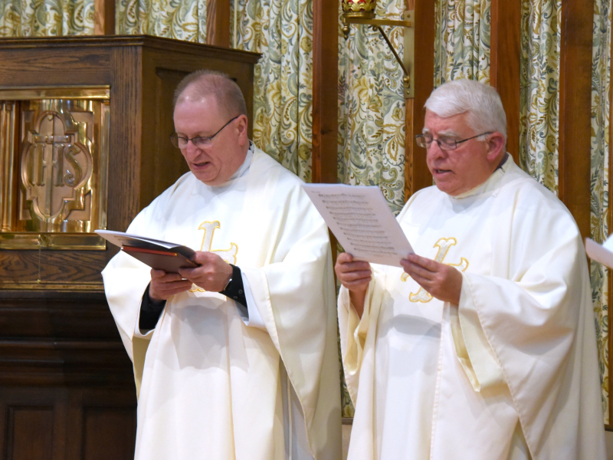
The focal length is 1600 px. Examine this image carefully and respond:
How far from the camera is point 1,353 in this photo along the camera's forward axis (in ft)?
22.8

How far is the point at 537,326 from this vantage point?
492 centimetres

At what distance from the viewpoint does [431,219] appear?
5847mm

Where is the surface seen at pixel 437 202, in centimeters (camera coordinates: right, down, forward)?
(49, -10, 592)

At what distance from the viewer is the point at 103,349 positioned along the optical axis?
6.98m

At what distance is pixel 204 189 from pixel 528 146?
1781 millimetres

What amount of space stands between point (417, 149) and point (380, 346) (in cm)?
237

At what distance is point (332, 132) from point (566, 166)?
1.54 m

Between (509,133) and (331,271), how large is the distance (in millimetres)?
1469

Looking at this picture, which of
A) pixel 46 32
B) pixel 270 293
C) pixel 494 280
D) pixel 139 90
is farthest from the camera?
pixel 46 32

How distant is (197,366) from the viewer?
610 centimetres

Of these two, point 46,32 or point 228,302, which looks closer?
point 228,302

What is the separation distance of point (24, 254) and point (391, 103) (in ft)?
6.89

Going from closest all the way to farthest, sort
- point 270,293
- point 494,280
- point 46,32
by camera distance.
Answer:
point 494,280
point 270,293
point 46,32

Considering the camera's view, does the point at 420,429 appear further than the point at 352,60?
No

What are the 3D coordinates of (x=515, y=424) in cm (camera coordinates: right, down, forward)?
(65, 61, 501)

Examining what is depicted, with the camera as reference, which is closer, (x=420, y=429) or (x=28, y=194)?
(x=420, y=429)

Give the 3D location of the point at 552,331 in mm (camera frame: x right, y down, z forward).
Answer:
(767, 317, 4990)

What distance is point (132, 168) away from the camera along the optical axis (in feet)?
24.1

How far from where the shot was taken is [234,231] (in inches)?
251

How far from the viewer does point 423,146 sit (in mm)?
5538

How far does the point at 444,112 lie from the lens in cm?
541

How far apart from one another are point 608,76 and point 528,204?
7.26 ft
